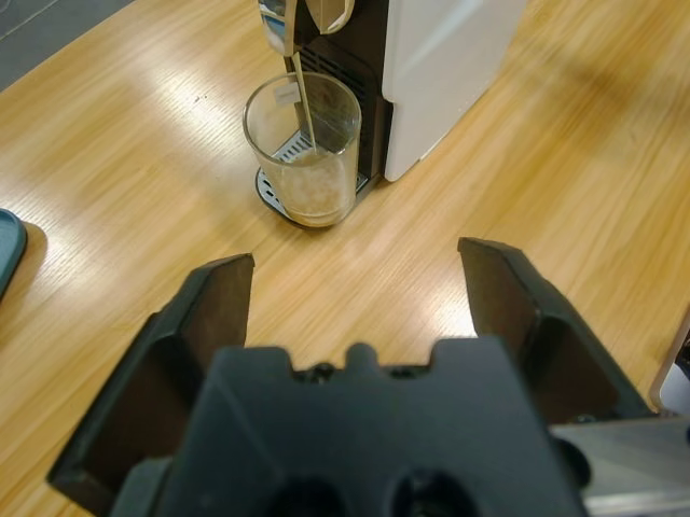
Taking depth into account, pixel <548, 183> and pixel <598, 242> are 71 millimetres apart.
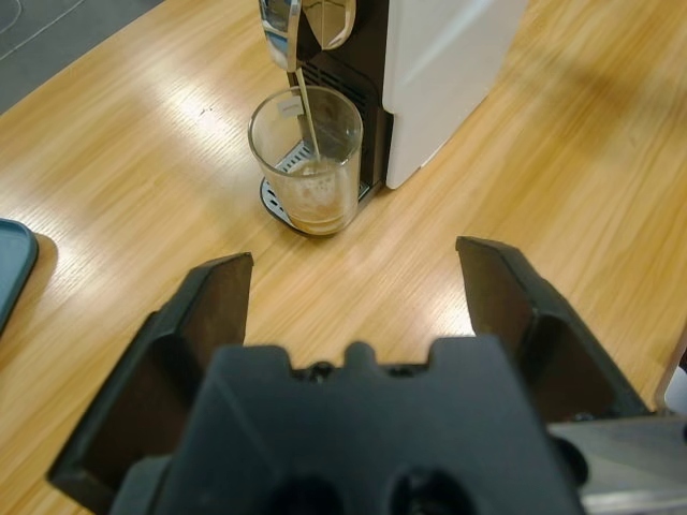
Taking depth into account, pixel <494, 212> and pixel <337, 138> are 161 millimetres apart.
